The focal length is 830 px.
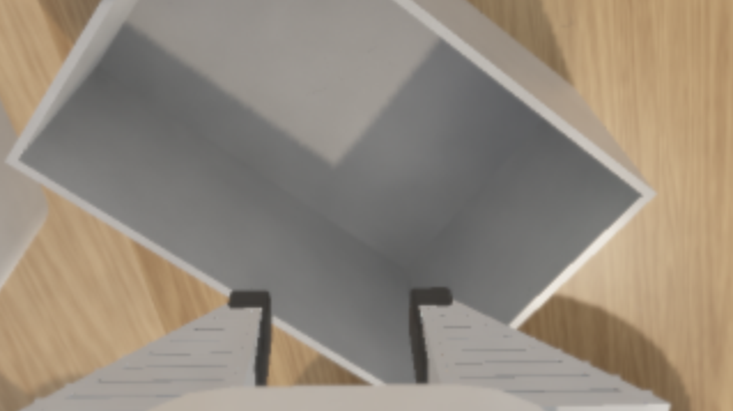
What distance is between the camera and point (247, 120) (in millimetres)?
308

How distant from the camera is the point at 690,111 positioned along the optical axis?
0.316 metres

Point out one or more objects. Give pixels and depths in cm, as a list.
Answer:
- bin (322, 120): 30.9 cm

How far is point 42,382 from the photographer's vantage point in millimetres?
366

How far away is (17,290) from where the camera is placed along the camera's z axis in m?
0.344

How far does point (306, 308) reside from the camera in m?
0.262
